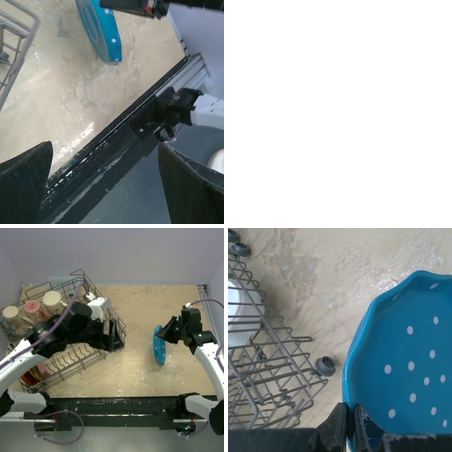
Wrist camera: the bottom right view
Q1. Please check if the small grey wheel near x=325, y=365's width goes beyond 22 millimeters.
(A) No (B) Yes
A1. (B) Yes

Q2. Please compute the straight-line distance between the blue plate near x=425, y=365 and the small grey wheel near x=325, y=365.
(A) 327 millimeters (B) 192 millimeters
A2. (B) 192 millimeters

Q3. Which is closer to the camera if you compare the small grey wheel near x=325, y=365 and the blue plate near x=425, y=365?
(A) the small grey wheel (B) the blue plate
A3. (B) the blue plate

